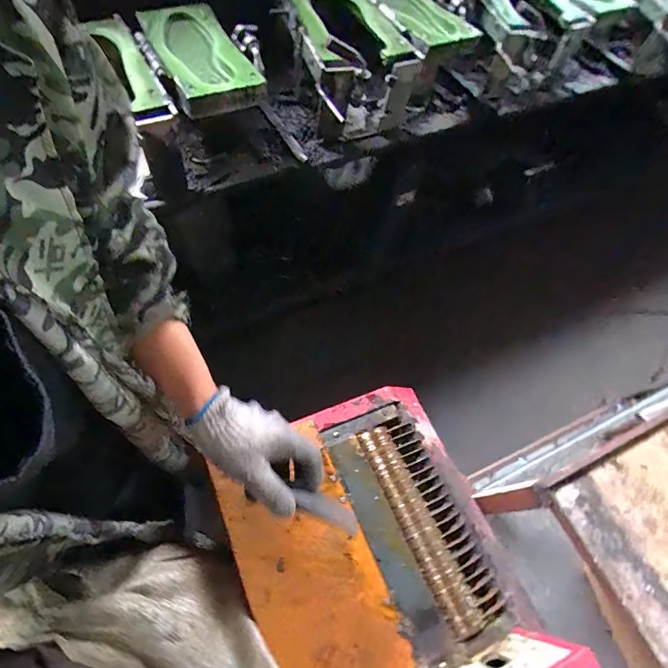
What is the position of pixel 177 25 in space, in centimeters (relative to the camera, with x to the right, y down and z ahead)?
(-35.4, -69.1, 91.5)

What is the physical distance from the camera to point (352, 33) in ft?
3.439

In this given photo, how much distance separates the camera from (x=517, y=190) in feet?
5.047

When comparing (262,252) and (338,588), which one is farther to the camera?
(262,252)

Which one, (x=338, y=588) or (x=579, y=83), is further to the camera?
(x=579, y=83)

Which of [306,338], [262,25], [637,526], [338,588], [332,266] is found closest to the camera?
[338,588]

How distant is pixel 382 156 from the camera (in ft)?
3.495

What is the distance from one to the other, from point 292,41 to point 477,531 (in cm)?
119.2

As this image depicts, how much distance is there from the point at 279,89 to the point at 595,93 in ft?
3.056

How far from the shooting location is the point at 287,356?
1.810m

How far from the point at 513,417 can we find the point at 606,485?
4.045 feet

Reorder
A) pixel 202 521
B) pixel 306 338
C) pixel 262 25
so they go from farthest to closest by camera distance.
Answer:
pixel 306 338 → pixel 262 25 → pixel 202 521

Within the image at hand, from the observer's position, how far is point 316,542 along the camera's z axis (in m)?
0.574

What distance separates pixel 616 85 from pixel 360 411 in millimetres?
1265

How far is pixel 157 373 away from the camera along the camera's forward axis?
1.216 feet

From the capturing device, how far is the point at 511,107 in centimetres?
129.0

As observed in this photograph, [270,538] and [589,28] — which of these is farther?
[589,28]

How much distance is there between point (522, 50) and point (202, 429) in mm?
1337

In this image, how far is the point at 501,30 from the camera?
1.176 meters

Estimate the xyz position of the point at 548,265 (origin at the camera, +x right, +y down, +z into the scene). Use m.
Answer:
(0.974, -0.308, 1.924)

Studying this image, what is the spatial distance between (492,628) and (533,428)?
136.0 cm

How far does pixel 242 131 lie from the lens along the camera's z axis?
1048 millimetres

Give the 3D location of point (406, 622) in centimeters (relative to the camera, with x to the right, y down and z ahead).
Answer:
(9.9, 39.9, 54.3)
